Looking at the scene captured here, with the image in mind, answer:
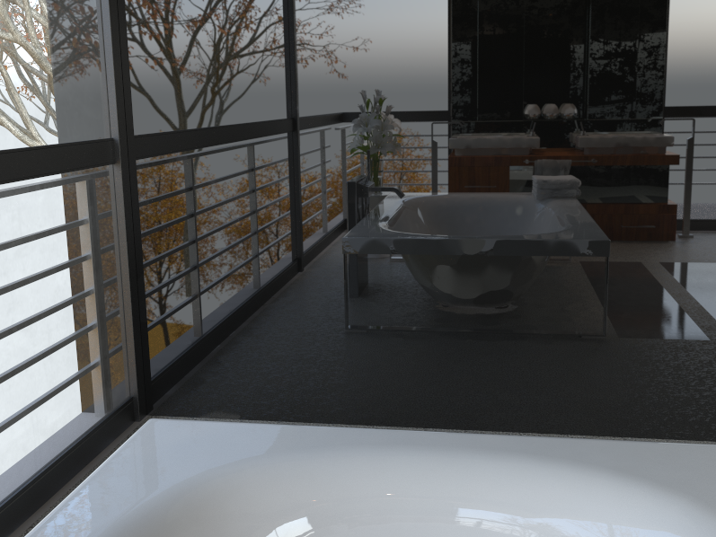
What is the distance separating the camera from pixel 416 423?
9.73 feet

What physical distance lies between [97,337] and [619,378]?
14.9 feet

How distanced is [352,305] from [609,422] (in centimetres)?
100

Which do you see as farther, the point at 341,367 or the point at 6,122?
the point at 6,122

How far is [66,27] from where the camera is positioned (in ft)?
20.3

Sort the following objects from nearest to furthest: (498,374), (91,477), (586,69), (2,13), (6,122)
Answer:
(91,477), (586,69), (498,374), (2,13), (6,122)

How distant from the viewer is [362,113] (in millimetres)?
2757

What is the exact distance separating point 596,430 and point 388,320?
0.84 meters

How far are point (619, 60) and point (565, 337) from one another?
3.14 feet

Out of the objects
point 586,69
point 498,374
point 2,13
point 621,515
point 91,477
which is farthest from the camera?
point 2,13

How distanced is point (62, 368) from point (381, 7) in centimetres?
255

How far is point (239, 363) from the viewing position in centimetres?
303

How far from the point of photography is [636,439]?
2827 millimetres

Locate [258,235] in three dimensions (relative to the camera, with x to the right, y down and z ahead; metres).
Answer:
(-0.36, -0.12, 2.91)

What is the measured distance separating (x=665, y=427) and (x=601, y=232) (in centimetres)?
74

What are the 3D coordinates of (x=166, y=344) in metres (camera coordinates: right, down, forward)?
(-0.73, 0.29, 3.07)

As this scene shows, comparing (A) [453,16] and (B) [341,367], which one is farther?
(B) [341,367]

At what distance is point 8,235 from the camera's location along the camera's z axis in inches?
149

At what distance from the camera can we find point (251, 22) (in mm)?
2751

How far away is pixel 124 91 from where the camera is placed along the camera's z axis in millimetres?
2881

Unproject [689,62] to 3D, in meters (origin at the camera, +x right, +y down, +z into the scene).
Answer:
(1.07, -0.67, 2.55)

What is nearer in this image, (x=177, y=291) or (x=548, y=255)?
(x=548, y=255)

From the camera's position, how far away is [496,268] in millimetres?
2794
